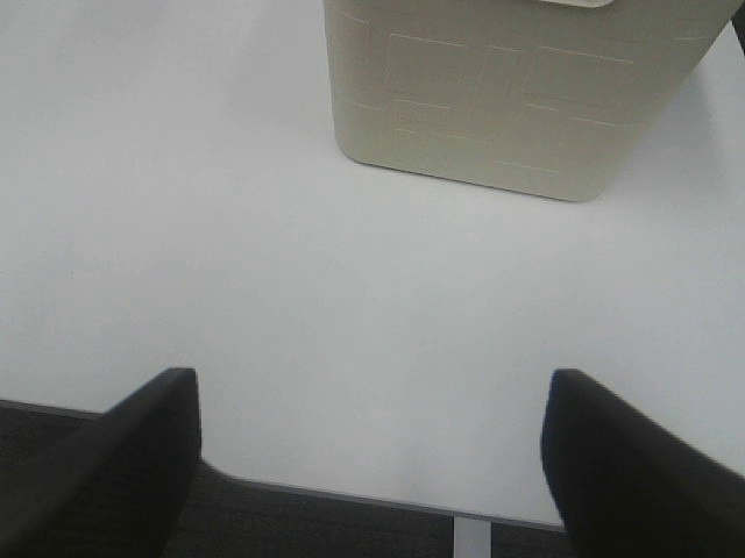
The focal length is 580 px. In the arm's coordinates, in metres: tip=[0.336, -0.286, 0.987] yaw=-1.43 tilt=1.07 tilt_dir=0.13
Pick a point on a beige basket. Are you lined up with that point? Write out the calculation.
Beige basket: at (524, 95)
Going straight down, the gripper lands: below the picture
Offset right in the picture ≈ 0.108 m
Offset up in the picture ≈ 0.277 m
Picture right, in the arm's axes = (cos(yaw), sin(yaw)) = (cos(-1.43), sin(-1.43)) = (0.140, -0.990)
Picture up, in the arm's axes = (-sin(yaw), cos(yaw)) = (0.990, 0.140)
Move = offset right · picture right + offset up · picture up = 0.108 · (0.140, -0.990) + 0.277 · (0.990, 0.140) = (0.289, -0.068) m
New position = tip + move = (0.336, -0.286) + (0.289, -0.068) = (0.625, -0.354) m
Length of the move = √(0.289² + (-0.068)²) = 0.297 m
Lined up (within 0.02 m)? 0.297 ≥ 0.02, so no
